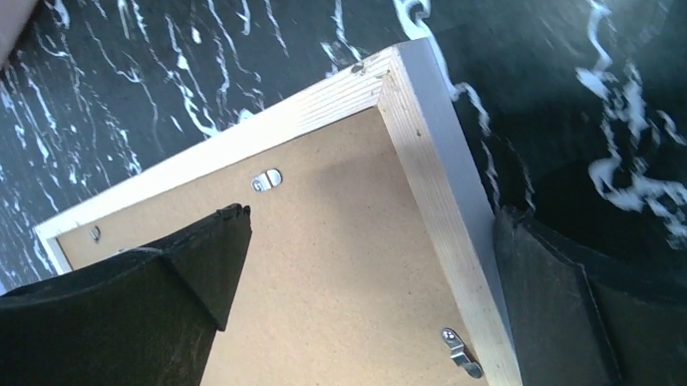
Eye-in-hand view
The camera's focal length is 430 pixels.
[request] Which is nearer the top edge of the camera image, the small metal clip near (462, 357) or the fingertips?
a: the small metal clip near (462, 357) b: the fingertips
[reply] b: the fingertips
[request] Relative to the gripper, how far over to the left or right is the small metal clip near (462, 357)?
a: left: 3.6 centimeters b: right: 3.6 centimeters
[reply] b: right: 3.6 centimeters
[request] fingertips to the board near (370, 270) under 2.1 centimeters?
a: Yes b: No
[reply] b: No
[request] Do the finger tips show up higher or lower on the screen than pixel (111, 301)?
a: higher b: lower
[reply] a: higher
